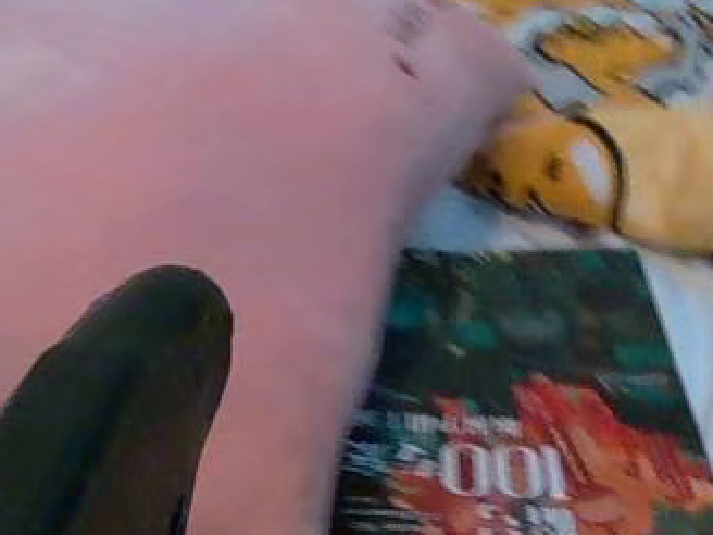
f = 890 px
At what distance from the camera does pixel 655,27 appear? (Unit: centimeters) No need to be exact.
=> 69 centimeters.
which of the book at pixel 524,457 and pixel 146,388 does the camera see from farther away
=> The book at pixel 524,457.
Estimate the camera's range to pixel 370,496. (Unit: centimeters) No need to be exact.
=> 30 centimeters.
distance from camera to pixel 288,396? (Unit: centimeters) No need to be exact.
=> 25 centimeters.
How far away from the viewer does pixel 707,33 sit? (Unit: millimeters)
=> 670 millimeters.
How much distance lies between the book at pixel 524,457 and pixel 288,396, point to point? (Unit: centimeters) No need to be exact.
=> 11 centimeters.
